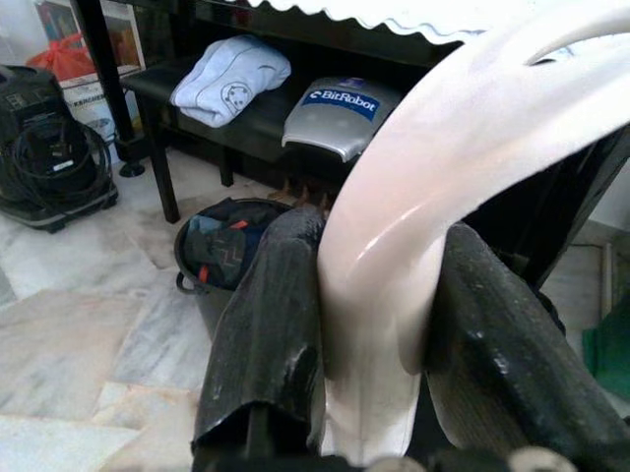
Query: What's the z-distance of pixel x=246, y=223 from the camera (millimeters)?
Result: 803
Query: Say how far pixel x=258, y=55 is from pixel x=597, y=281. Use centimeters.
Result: 108.5
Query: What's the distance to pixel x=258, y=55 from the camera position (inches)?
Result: 32.7
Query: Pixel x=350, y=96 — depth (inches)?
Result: 29.7
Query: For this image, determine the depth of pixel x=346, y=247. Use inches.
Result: 2.4
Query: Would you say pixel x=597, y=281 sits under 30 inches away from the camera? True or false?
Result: False
